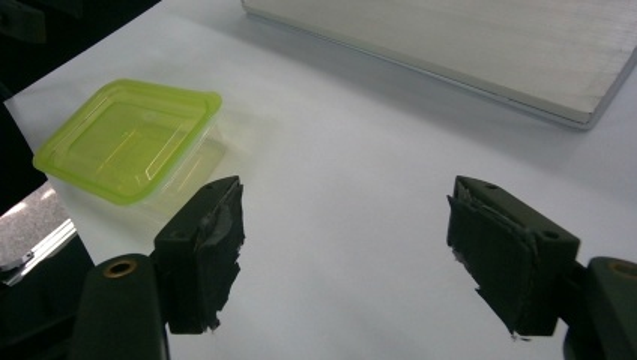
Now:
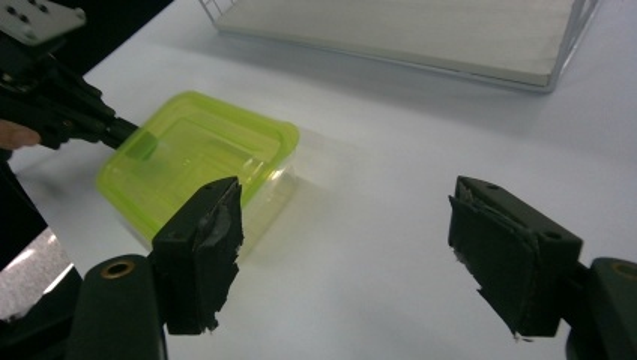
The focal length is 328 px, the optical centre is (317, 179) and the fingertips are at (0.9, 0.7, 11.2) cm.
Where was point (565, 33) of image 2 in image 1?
[620, 72]
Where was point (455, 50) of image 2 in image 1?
[495, 72]
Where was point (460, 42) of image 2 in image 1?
[501, 64]
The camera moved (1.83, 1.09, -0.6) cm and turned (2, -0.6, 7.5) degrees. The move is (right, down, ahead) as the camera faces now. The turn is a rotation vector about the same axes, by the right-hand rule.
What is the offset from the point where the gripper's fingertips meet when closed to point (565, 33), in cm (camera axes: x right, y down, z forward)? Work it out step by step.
In image 1: (620, 72)
Lens distortion: small
Corrected for the turn = (620, 72) rotated by (-2, 0.6, -7.5) degrees = (607, 45)
Parallax in x = 607 - 565 = 42 px
Pixels from centre = 607 - 317 = 290 px
Depth = (focal length · move right - pixels from centre · move ahead) / parallax = (328 · 1.83 - 290 · (-0.6)) / 42 = (600.24 - (-174)) / 42 = 774.24 / 42 = 18.4 cm
Right of the camera ≈ 14.1 cm
Down from the camera ≈ -8.3 cm
Offset = (right, down, depth) - fingertips = (14.1, -8.3, 18.4) - (0.9, 0.7, 11.2) = (13.2, -9.0, 7.2) cm
Would the fingertips close on that exact spot? no
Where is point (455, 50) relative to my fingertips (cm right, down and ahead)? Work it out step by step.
In image 1: (495, 72)
Lens distortion: small
Corrected for the turn = (495, 72) rotated by (-2, 0.6, -7.5) degrees = (483, 62)
Parallax in x = 483 - 455 = 28 px
Pixels from centre = 483 - 317 = 166 px
Depth = (focal length · move right - pixels from centre · move ahead) / parallax = (328 · 1.83 - 166 · (-0.6)) / 28 = (600.24 - (-99.6)) / 28 = 699.84 / 28 = 25.0 cm
Right of the camera ≈ 10.6 cm
Down from the camera ≈ -10.0 cm
Offset = (right, down, depth) - fingertips = (10.6, -10.0, 25.0) - (0.9, 0.7, 11.2) = (9.7, -10.7, 13.8) cm
Would the fingertips close on that exact spot? no
